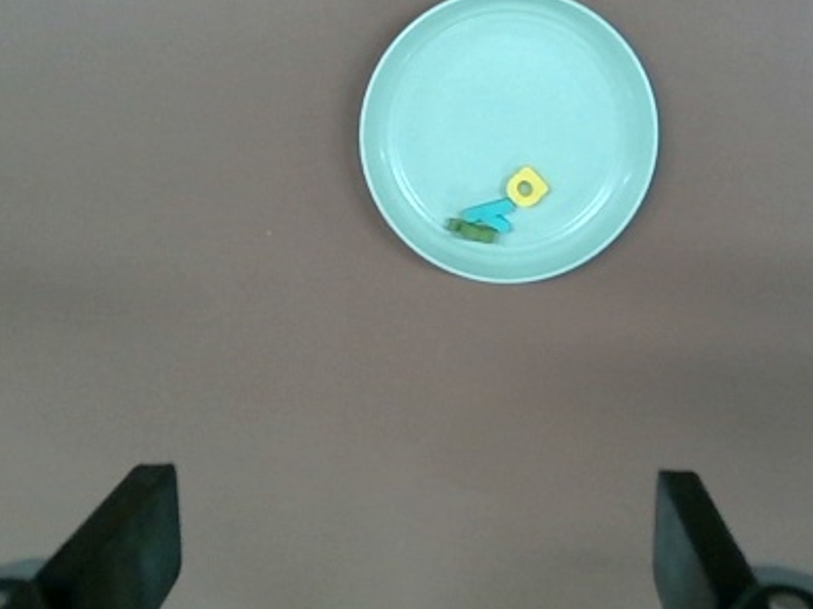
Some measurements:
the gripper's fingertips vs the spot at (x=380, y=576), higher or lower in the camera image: higher
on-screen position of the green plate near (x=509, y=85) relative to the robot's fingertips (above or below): above
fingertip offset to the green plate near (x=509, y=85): 3.6 centimetres to the right; 8.7 centimetres up; 40.2 centimetres forward
